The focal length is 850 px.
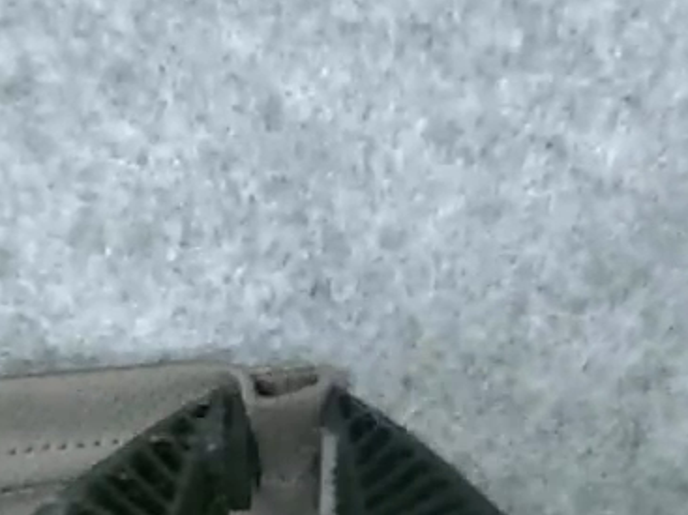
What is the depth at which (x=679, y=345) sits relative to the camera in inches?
4.97

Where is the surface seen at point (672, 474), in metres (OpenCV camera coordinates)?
(0.049, 0.033, 0.130)

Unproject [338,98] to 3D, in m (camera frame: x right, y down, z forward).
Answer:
(-0.001, -0.022, 0.120)

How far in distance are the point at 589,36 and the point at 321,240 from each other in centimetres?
4.6

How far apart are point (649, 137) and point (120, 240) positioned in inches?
2.98

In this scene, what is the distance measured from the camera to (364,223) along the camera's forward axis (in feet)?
0.401

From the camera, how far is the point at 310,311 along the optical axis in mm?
124

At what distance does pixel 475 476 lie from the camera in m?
0.129

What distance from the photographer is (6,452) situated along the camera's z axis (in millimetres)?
120

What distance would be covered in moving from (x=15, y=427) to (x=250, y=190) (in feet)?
0.158

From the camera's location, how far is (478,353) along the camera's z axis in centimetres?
12.6

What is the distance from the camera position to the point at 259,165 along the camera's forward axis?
0.121 meters

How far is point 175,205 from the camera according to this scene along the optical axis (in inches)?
4.76

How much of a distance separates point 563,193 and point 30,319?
0.079m

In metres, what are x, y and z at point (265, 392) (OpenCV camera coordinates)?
(-0.012, 0.020, 0.125)

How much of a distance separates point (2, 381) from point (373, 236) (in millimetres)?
57

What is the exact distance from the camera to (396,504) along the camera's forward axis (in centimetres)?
10.3

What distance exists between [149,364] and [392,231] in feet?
0.134
